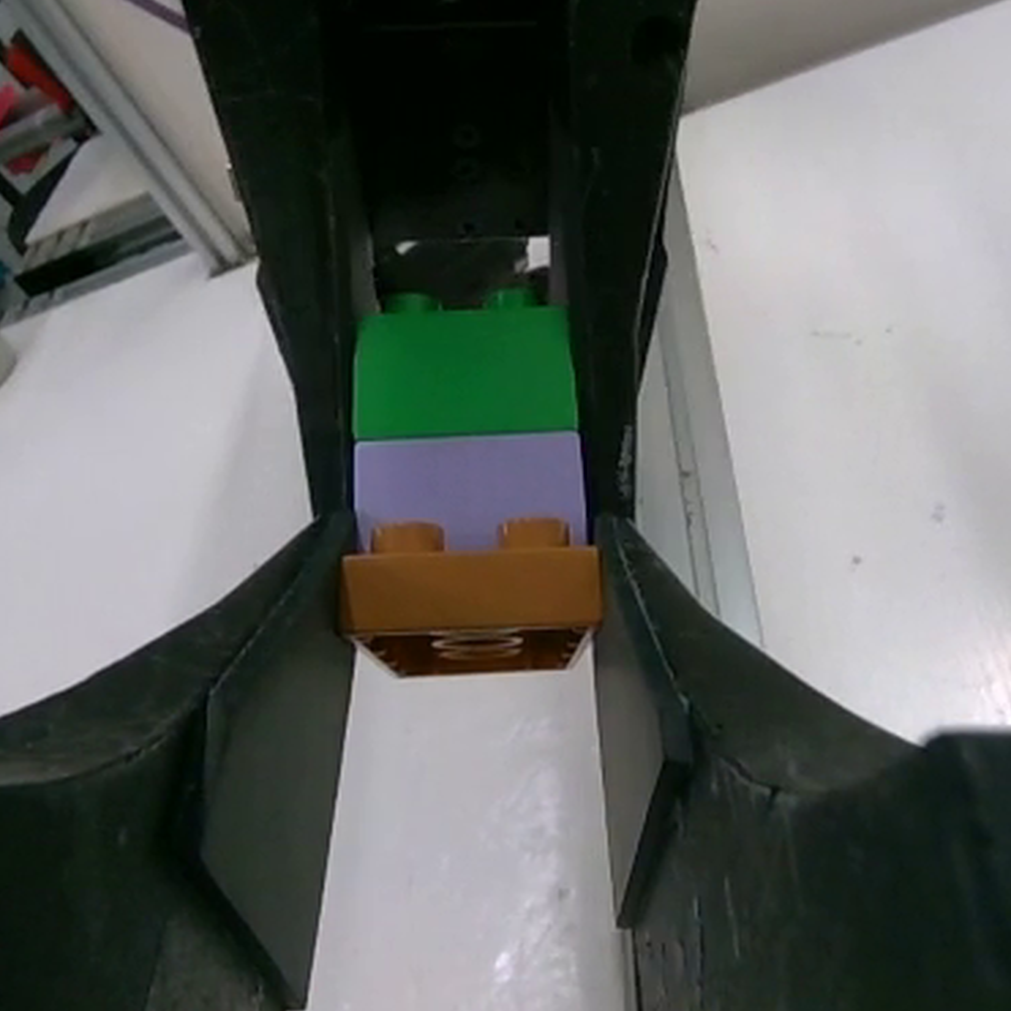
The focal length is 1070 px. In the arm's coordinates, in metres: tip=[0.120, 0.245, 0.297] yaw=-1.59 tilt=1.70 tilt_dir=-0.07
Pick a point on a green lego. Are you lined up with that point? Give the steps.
Green lego: pixel (434, 369)
Going straight down, the gripper lands at: (475, 538)
Gap right in the image ≈ 0.000 m
Gap up in the image ≈ 0.020 m
Image right, in the arm's axes = (cos(yaw), sin(yaw)) = (cos(-1.59), sin(-1.59)) = (-0.019, -1.000)
Image up, in the arm's axes = (-sin(yaw), cos(yaw)) = (1.000, -0.019)
Move = gap right · image right + gap up · image up = 0.000 · (-0.019, -1.000) + 0.020 · (1.000, -0.019) = (0.020, 0.000) m
Target = tip + move = (0.120, 0.245) + (0.020, 0.000) = (0.140, 0.245) m
Length of the move = √(0.020² + 0.000²) = 0.02000 m
Lined up (within 0.02 m)? 0.02000 ≥ 0.02, so no
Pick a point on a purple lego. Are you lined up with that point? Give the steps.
Purple lego: pixel (467, 483)
Going straight down, the gripper lands at: (475, 538)
Gap right in the image ≈ 0.002 m
Gap up in the image ≈ 0.004 m
Image right, in the arm's axes = (cos(yaw), sin(yaw)) = (cos(-1.59), sin(-1.59)) = (-0.019, -1.000)
Image up, in the arm's axes = (-sin(yaw), cos(yaw)) = (1.000, -0.019)
Move = gap right · image right + gap up · image up = 0.002 · (-0.019, -1.000) + 0.004 · (1.000, -0.019) = (0.004, -0.002) m
Target = tip + move = (0.120, 0.245) + (0.004, -0.002) = (0.124, 0.243) m
Length of the move = √(0.004² + (-0.002)²) = 0.004 m
Lined up (within 0.02 m)? 0.004 < 0.02, so yes
